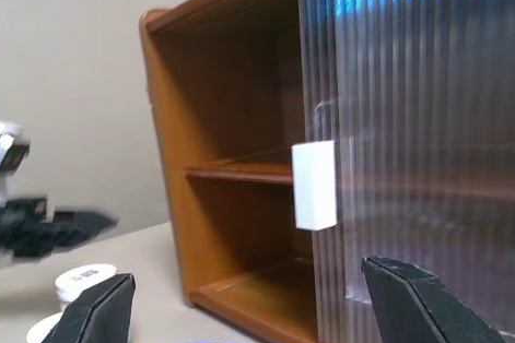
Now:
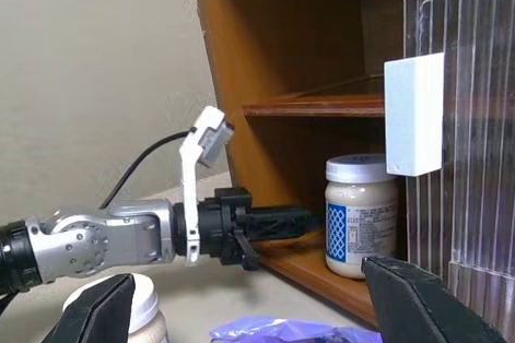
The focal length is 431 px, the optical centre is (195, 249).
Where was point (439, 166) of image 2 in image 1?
[334, 223]
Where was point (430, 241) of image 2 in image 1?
[331, 282]
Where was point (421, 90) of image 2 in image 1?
[318, 167]
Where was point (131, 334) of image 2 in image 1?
out of view
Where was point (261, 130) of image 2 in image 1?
[200, 189]
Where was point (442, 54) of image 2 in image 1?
[332, 141]
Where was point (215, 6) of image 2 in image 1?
[161, 85]
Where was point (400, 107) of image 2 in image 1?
[304, 178]
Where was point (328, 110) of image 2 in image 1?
[252, 177]
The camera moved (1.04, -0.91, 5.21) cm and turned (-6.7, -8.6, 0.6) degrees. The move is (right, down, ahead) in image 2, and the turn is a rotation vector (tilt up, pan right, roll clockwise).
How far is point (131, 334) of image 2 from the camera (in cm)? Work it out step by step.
In image 1: out of view, so can't triangulate
Estimated depth ≈ 24.1 cm
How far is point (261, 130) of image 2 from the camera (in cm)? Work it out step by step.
In image 1: (200, 189)
Lens distortion: small
With the camera's turn undone = (200, 189) rotated by (6.7, 8.6, -0.6) degrees = (265, 135)
Parallax in y = 135 - 130 = 5 px, too small to triangulate
Estimated depth ≈ 42.6 cm
